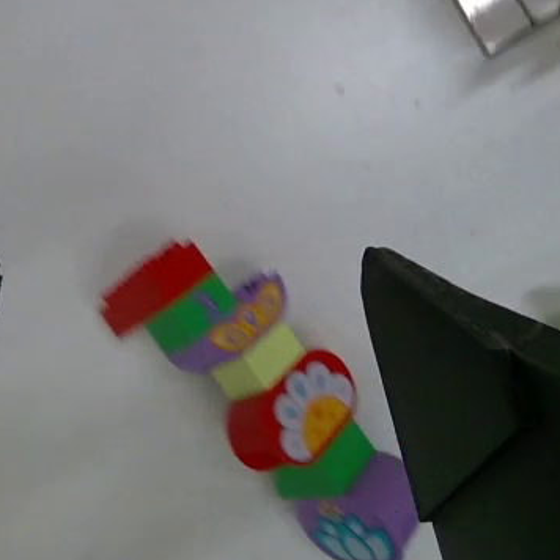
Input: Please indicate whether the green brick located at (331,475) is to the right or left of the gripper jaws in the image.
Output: right
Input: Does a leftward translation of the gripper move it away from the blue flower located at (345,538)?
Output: yep
